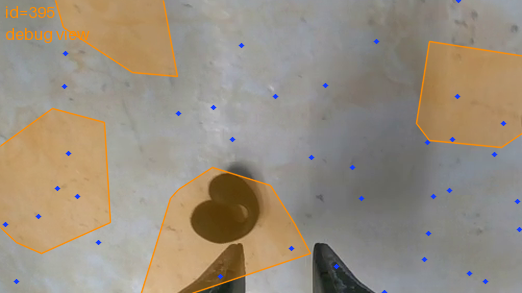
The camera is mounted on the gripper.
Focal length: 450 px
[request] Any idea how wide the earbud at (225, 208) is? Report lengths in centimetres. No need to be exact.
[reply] My estimate is 2 centimeters.
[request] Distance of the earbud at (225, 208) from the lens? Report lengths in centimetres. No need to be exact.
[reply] Approximately 17 centimeters.
